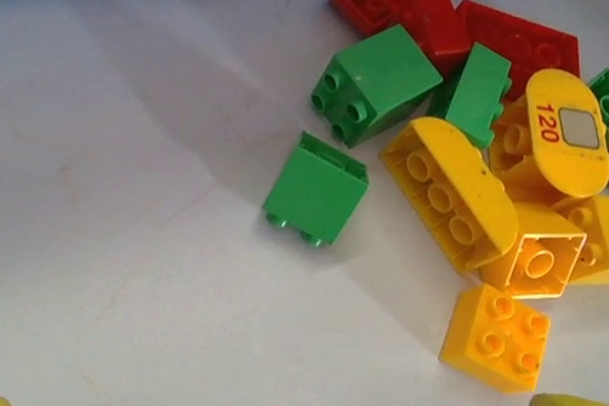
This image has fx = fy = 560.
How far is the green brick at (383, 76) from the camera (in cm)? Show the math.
True size ≈ 4.9 cm
Endpoints: (327, 118), (420, 50)
Size in pixels = √((420 − 327)² + (118 − 50)²) = 115 px
Distance = focal length × true size / size in pixels = 560 × 4.9 / 115 = 23.9 cm
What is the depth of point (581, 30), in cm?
31.6
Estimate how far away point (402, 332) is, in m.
0.23
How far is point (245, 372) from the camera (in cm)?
20.8
